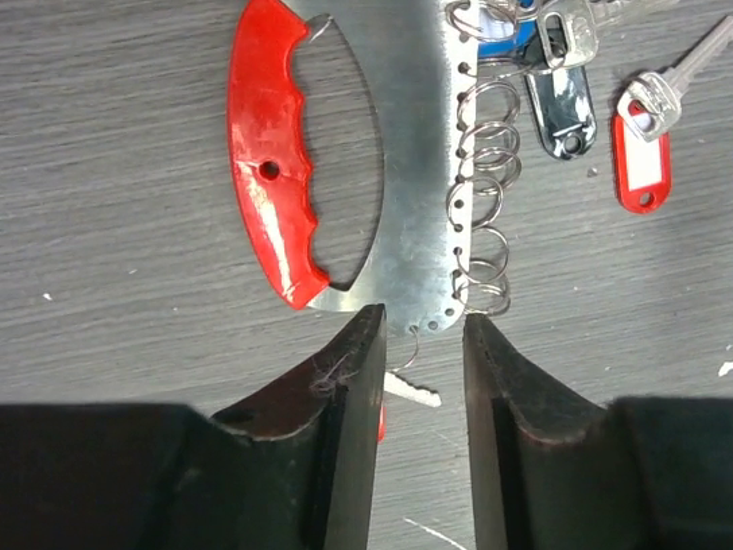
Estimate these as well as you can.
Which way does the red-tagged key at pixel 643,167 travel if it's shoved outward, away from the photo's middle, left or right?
Right.
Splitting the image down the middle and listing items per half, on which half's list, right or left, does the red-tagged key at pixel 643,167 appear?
Right.
